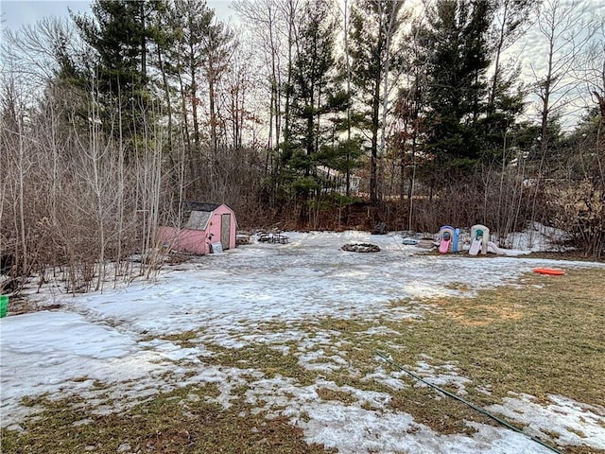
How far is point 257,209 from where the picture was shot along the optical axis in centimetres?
1486

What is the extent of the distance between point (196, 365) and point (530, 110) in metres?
16.5

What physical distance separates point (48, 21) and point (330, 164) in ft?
36.3

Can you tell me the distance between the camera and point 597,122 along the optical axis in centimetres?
1280

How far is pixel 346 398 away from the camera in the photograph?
2.50 meters

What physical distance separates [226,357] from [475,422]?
2131 millimetres

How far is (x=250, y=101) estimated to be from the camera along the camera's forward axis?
15828mm

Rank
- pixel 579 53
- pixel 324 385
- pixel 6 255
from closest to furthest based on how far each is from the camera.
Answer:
pixel 324 385 → pixel 6 255 → pixel 579 53

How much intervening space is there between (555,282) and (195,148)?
13299mm

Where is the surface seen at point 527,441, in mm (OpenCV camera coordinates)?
(1402, 1337, 2057)

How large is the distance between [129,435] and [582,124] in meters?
19.4

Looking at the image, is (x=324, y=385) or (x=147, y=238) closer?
(x=324, y=385)

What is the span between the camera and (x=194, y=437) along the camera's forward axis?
2051mm

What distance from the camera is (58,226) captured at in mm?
5043

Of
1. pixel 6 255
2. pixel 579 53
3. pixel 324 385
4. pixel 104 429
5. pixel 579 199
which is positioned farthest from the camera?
pixel 579 53

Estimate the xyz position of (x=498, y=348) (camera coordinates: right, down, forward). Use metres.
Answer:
(2.07, 1.28, 3.48)

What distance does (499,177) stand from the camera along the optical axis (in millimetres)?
11750

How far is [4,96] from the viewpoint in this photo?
6.70 metres

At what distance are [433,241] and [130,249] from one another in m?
8.91

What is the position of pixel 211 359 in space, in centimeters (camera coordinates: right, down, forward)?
(-87, 126, 312)

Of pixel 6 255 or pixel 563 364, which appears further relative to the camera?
pixel 6 255

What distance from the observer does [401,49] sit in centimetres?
1448

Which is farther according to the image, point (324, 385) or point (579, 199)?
point (579, 199)
